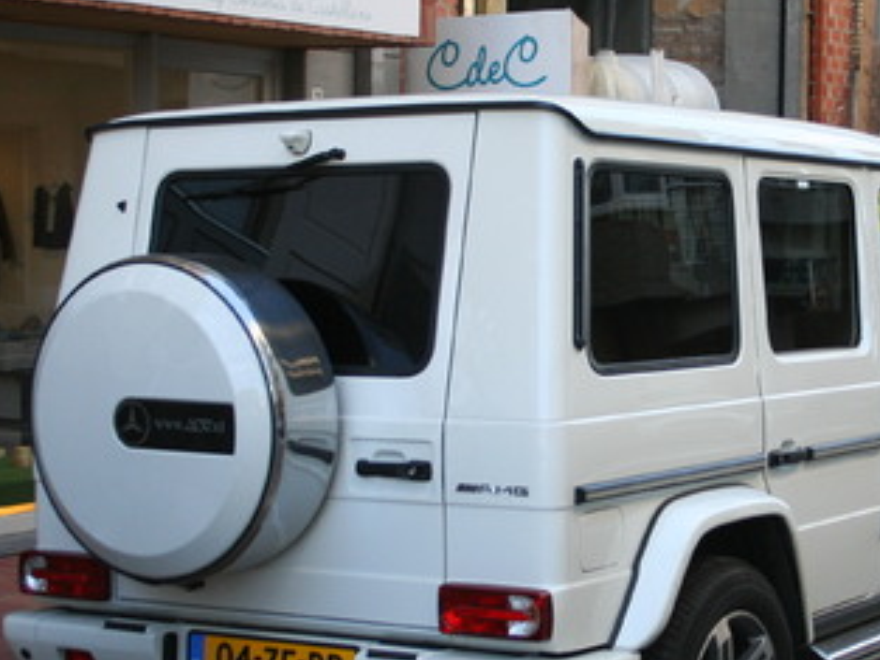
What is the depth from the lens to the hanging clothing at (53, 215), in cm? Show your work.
Edge pixels: (54, 183), (52, 250)
Actual span parallel to the image plane ≈ 37.1 cm
Span in the image = √((54 − 52)² + (250 − 183)²) = 67 px
Focal length ≈ 1810 px
Depth = focal length × actual span / span in the image = 1810 × 37.1 / 67 = 1002.3 cm
